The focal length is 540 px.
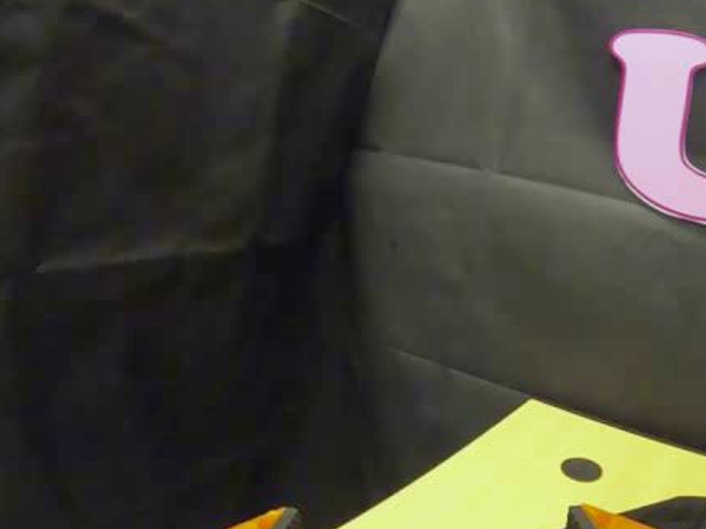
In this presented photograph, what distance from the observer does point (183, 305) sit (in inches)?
26.53

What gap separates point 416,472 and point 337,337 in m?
0.315

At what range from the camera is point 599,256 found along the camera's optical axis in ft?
2.122

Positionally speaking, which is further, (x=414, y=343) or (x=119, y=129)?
(x=414, y=343)

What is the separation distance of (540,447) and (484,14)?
0.741 metres

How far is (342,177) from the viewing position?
2.874ft

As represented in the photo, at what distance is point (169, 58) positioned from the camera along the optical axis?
1.883ft

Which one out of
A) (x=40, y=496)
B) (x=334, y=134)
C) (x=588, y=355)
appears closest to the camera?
(x=40, y=496)

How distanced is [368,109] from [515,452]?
66.3cm

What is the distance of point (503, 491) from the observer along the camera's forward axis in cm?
47.7

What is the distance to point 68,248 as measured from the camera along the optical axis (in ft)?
1.765

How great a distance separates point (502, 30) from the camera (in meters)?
0.722

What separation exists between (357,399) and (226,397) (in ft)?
0.916

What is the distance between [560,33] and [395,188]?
1.268 feet

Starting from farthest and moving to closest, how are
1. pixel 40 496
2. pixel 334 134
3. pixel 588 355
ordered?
pixel 334 134, pixel 588 355, pixel 40 496

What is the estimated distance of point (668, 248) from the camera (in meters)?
0.585

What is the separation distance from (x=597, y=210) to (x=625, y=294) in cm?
13.6

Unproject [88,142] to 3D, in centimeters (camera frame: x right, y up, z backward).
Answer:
(-30.8, 15.4, -53.0)

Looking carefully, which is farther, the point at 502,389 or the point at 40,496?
the point at 502,389

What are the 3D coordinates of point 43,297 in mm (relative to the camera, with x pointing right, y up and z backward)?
(-357, -41, -523)

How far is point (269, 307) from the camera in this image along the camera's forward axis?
798 mm

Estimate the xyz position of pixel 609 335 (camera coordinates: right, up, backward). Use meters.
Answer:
(0.346, -0.112, -0.643)

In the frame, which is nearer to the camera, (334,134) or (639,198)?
(639,198)
